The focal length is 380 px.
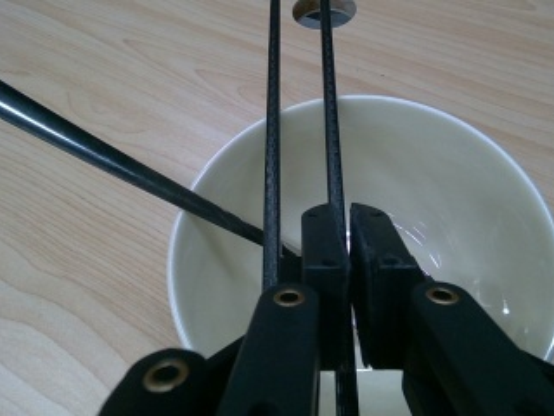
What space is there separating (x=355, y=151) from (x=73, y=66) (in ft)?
0.81

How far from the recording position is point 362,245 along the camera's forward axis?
0.08m

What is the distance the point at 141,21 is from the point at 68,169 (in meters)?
0.15

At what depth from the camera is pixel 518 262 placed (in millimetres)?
119

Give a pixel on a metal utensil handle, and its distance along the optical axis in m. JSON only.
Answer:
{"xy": [73, 137], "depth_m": 0.116}

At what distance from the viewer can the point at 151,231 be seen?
213mm

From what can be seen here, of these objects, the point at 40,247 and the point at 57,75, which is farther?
the point at 57,75

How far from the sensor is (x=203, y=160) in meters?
0.23

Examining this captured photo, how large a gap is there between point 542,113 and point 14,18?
41.7 centimetres

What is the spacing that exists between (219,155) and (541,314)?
4.55 inches

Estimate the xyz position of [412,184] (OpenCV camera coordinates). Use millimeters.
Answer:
(58, -10, 156)

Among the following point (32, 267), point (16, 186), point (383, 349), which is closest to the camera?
point (383, 349)

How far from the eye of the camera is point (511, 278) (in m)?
0.12

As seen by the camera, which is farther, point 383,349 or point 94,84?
point 94,84

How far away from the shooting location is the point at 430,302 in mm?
65

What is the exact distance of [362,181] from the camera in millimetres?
167

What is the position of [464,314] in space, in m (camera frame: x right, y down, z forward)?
(0.032, 0.018, 0.061)

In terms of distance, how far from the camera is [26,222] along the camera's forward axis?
229 mm
